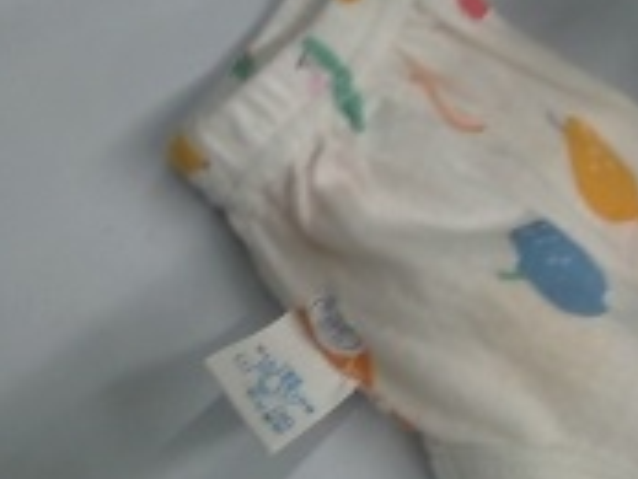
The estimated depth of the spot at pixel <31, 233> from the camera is 164 mm.
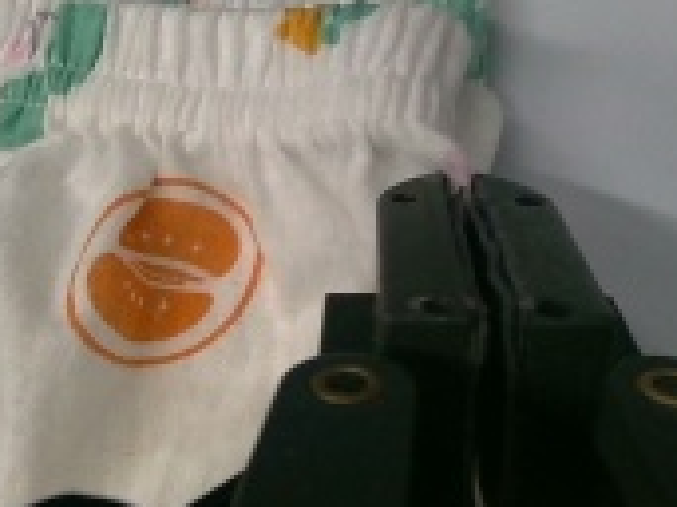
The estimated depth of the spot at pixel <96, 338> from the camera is 95 mm.
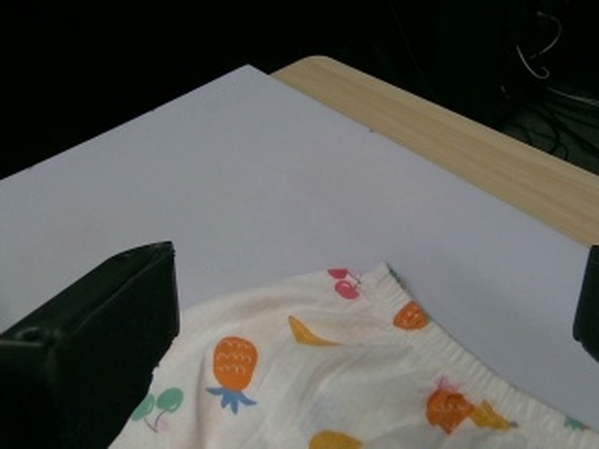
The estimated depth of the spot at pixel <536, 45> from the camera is 1239 mm.
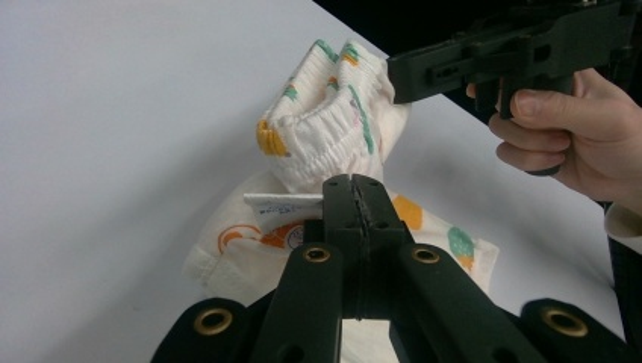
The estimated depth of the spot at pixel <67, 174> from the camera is 162 mm.
